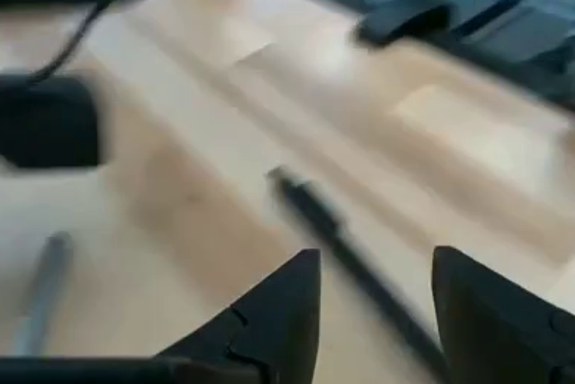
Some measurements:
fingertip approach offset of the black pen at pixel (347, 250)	71 mm
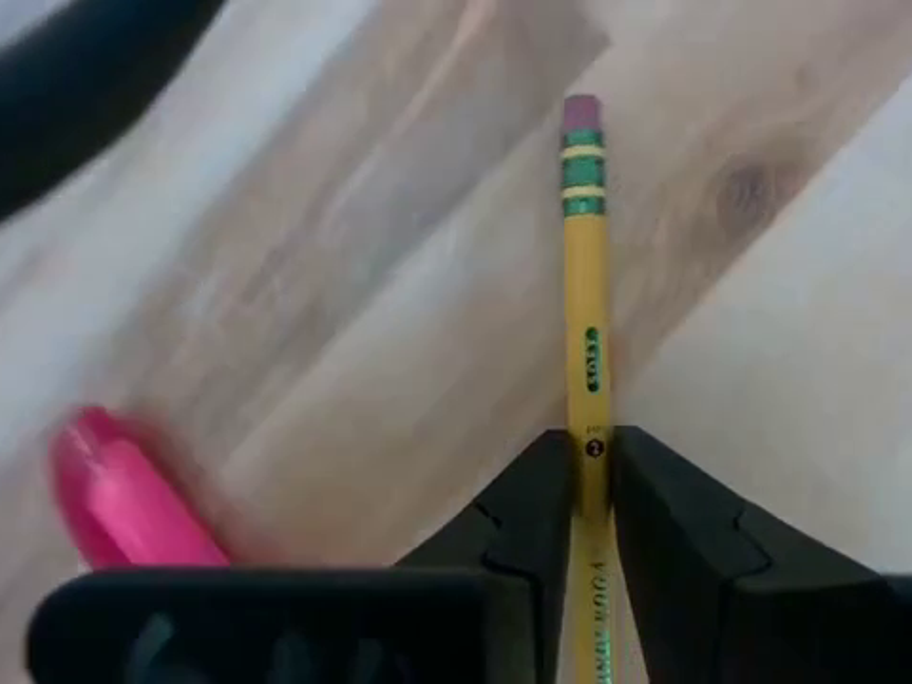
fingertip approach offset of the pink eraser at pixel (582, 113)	18 mm
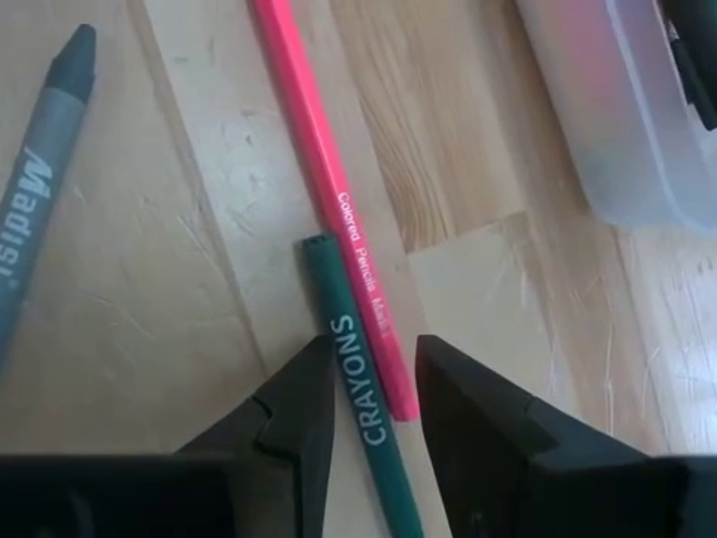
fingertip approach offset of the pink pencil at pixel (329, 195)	18 mm
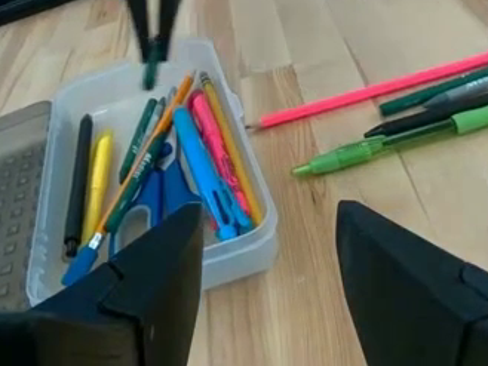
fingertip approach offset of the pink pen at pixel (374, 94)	220 mm
